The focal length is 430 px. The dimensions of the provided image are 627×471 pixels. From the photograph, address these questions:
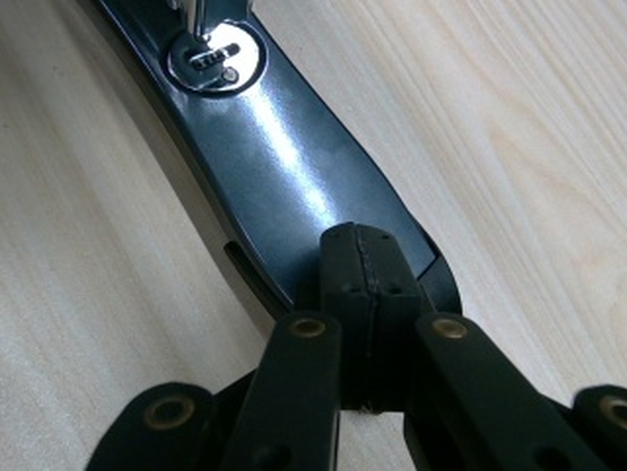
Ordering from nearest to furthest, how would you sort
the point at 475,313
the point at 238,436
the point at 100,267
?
1. the point at 238,436
2. the point at 100,267
3. the point at 475,313

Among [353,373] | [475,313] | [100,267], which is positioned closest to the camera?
[353,373]

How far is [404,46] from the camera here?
15.9 cm

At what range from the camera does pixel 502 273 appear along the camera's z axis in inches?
5.62

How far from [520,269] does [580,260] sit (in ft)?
0.092

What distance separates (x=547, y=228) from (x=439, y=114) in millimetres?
57

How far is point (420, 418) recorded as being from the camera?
0.072 m

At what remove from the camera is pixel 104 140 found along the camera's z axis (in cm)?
11.9

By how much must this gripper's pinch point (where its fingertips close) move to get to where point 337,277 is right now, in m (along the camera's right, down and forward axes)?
(-0.005, 0.000, -0.030)

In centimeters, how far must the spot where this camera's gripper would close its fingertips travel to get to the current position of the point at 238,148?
4.4

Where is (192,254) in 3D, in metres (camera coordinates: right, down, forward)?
(-0.033, 0.005, 0.117)

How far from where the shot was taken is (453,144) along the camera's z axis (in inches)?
5.99

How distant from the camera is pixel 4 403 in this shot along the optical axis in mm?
97

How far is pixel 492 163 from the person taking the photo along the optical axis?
15.4 cm

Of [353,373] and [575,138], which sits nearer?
[353,373]

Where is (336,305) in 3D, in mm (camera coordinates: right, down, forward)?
(4, 13, 78)

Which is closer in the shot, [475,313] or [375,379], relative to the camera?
[375,379]

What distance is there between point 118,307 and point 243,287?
3.2 cm

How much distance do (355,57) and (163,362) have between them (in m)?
0.117

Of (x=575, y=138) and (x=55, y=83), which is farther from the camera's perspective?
(x=575, y=138)

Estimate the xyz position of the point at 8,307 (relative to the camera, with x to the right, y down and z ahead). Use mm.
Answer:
(-73, 17, 102)

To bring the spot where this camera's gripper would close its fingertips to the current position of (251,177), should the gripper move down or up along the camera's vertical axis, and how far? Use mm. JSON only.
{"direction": "up", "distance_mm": 24}

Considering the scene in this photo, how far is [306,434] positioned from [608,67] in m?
0.215

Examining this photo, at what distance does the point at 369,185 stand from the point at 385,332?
1.59 inches

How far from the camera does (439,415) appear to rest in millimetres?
63

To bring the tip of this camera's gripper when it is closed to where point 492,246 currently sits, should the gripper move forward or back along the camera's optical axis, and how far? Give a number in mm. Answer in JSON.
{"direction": "forward", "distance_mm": 32}

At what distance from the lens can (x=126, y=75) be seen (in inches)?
4.95
